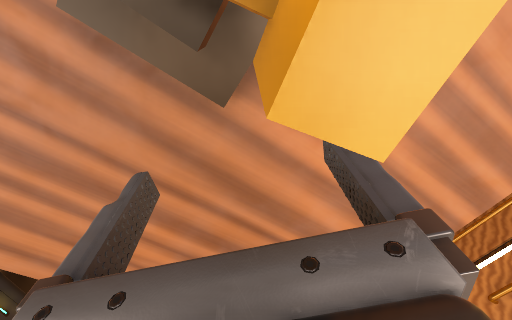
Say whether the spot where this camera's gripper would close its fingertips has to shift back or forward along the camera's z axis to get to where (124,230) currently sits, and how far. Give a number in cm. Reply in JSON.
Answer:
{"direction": "back", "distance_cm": 3.7}

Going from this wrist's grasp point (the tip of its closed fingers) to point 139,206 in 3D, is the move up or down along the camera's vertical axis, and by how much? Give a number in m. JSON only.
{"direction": "down", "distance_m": 0.022}

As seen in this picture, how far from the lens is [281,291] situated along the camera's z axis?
0.181 ft

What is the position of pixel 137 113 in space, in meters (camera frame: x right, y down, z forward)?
(-0.112, -0.044, 0.227)

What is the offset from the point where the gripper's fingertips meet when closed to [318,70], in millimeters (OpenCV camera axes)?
(19, -14, -127)

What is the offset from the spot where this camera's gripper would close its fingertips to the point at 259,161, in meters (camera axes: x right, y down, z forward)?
(0.016, -0.002, 0.105)

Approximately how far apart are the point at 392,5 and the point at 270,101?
1.6 cm

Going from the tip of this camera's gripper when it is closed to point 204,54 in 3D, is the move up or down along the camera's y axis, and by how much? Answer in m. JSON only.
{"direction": "up", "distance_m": 0.083}

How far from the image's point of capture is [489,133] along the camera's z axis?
255mm

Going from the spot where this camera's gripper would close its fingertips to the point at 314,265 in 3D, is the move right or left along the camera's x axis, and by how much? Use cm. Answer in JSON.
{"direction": "right", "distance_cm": 2.6}

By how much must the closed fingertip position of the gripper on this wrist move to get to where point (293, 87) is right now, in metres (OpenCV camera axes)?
(0.016, -0.012, -0.126)

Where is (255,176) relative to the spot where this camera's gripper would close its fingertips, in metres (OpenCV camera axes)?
(0.012, 0.015, 0.115)

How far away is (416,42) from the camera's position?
0.026 metres

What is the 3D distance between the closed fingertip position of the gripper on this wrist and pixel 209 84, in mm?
79

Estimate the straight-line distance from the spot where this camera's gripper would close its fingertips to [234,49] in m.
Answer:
0.091

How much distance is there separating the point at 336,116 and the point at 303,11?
0.52 inches

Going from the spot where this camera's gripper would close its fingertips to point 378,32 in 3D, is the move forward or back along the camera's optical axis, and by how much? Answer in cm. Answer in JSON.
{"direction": "back", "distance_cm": 12.8}

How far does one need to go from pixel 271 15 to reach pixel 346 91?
4.1 cm

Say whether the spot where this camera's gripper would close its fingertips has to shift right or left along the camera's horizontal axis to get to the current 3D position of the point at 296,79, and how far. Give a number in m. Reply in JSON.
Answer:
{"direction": "right", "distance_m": 0.017}

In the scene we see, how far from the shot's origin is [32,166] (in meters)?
0.250
